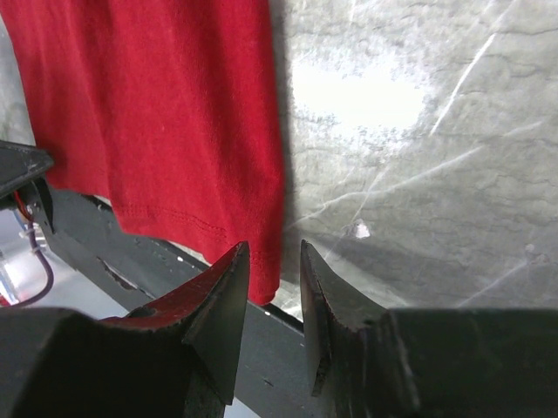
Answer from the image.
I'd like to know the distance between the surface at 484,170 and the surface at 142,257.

Roughly 0.253 meters

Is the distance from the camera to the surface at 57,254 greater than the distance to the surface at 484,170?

Yes

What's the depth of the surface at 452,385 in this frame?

Roughly 0.029 meters

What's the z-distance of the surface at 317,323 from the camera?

Roughly 0.065 meters

